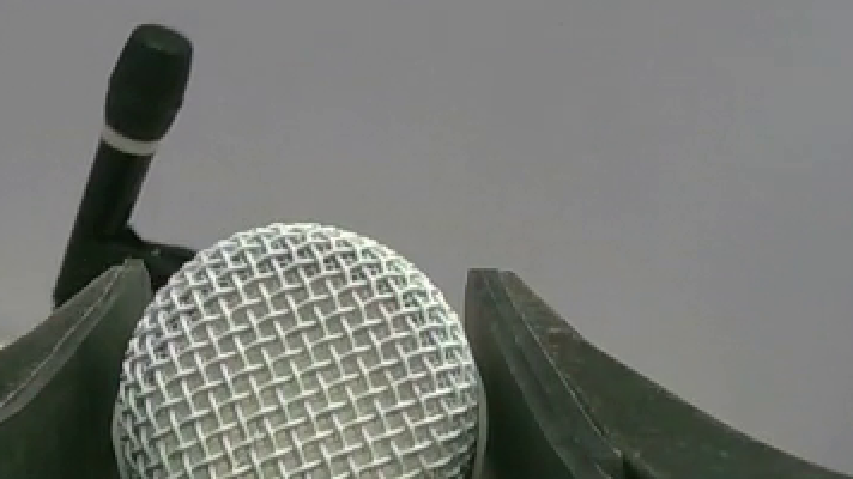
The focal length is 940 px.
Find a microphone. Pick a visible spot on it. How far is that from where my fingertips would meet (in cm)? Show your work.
Where the fingertips would meet: at (318, 293), depth ≈ 14.9 cm
Microphone: at (300, 403), depth ≈ 11.1 cm
Ahead = object depth - fingertip depth = 11.1 - 14.9 = -3.8 cm
Right of the fingertips ≈ 0.0 cm
Down from the fingertips ≈ 0.8 cm
Straight-line distance = sqrt(ahead^2 + right^2 + down^2) = sqrt((-3.8)^2 + 0.0^2 + 0.8^2) = 3.9 cm
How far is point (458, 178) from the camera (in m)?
0.895
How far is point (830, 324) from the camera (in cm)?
101.4
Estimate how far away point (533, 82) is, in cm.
85.4
